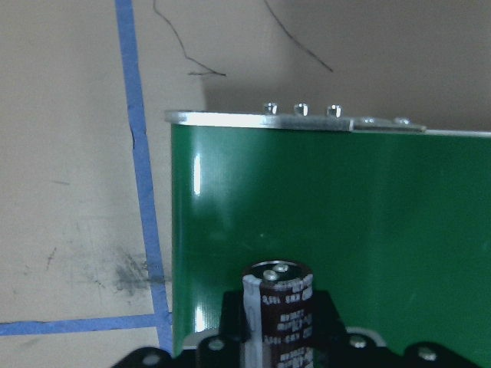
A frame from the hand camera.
Operator: my fingertips and the capacitor, less than 2.1 in apart? Write 1 for yes and 0 for no.
Robot: 1
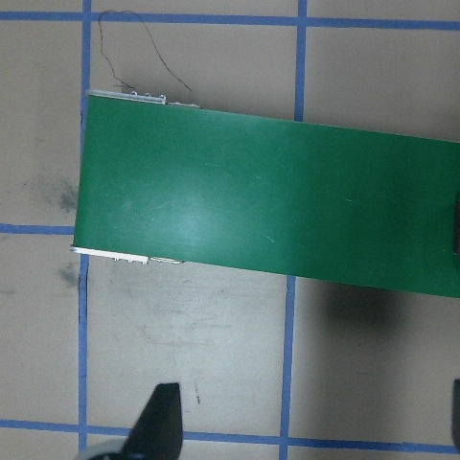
Operator: my fingertips and the green conveyor belt, less than 20 in apart? Write 1 for yes and 0 for no.
Robot: 1
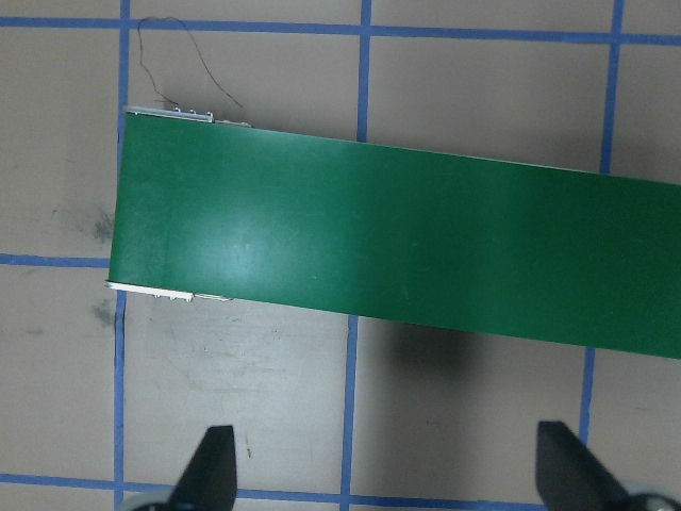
Operator: my fingertips and the green conveyor belt, less than 26 in apart? Write 1 for yes and 0 for no.
Robot: 1
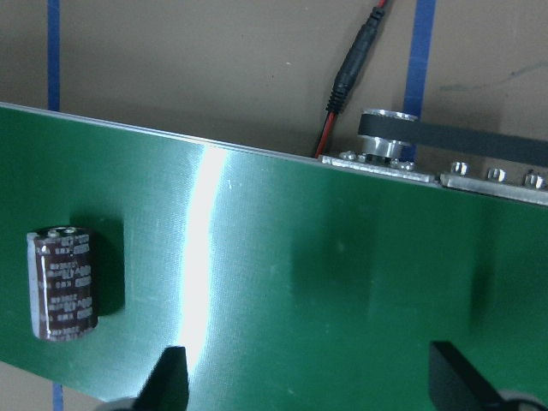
Operator: my fingertips and the capacitor, less than 11 in apart? Write 1 for yes and 0 for no.
Robot: 1
